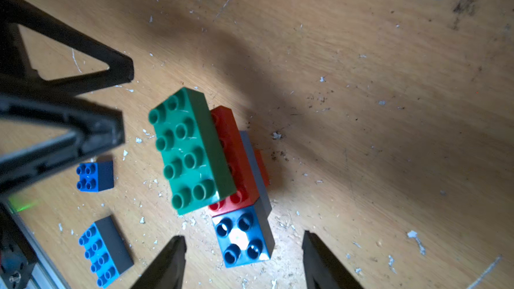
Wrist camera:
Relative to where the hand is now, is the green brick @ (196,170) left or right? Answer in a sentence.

The green brick @ (196,170) is positioned to the gripper's left.

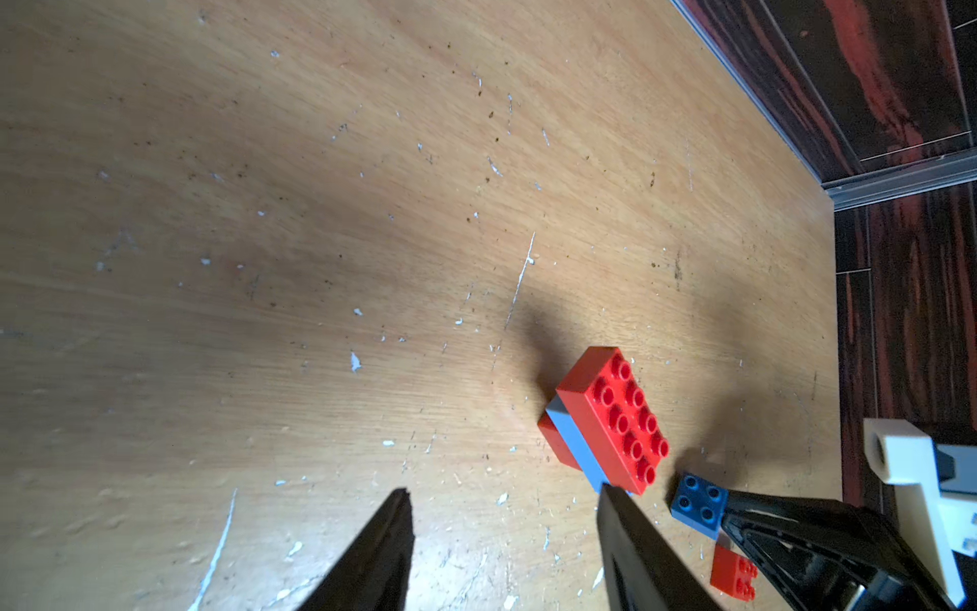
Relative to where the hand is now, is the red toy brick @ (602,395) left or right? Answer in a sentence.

The red toy brick @ (602,395) is positioned to the gripper's right.

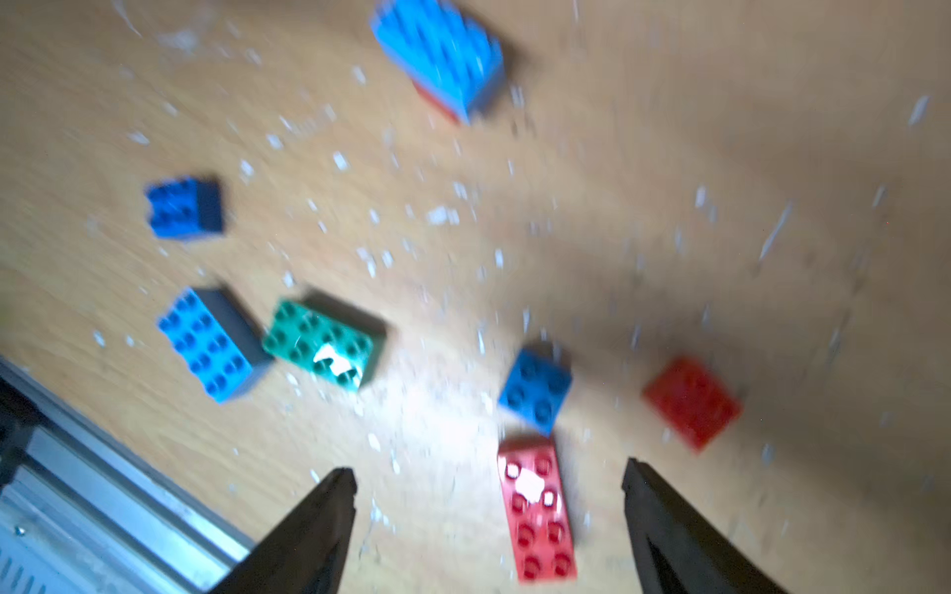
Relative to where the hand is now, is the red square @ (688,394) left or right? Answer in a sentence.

The red square @ (688,394) is positioned to the gripper's right.

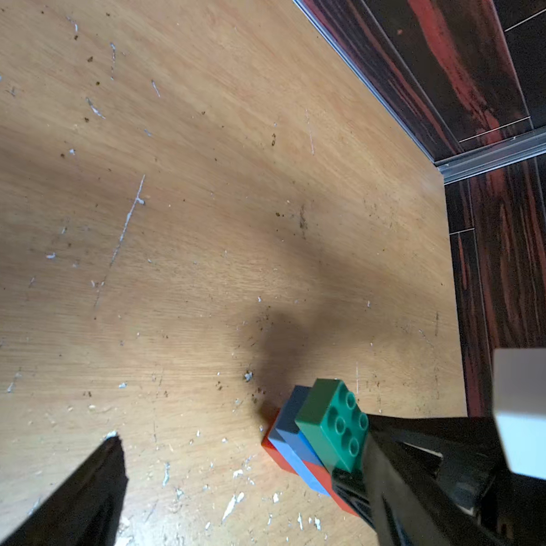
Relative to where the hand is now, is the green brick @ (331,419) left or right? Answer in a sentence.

The green brick @ (331,419) is positioned to the gripper's right.

